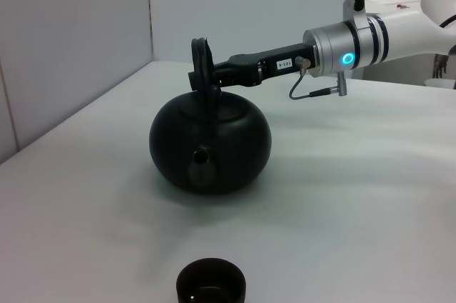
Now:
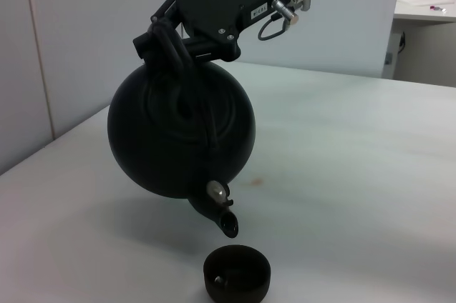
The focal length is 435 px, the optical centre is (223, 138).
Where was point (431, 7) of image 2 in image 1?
[398, 6]
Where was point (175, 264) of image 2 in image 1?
[147, 280]
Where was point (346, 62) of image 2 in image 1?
hidden
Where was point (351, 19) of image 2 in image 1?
[320, 20]
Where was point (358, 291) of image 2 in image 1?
[334, 298]
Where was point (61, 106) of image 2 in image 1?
[25, 116]
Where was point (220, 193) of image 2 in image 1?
moved
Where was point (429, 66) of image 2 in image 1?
[398, 64]
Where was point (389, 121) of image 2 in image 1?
[360, 121]
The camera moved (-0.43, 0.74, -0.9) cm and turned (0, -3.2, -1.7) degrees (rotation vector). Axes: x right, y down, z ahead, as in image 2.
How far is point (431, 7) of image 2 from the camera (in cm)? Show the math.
Same point in image 1: (398, 6)
Lens distortion: small
Without the rotation = (398, 6) rotated by (0, 3.2, 1.7) degrees = (431, 8)
Disparity in y = 8 − 7 = 1 px, too small to triangulate
Estimated depth ≈ 164.6 cm
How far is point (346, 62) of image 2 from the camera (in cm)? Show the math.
Same point in image 1: hidden, so can't triangulate
Estimated depth ≈ 81.6 cm
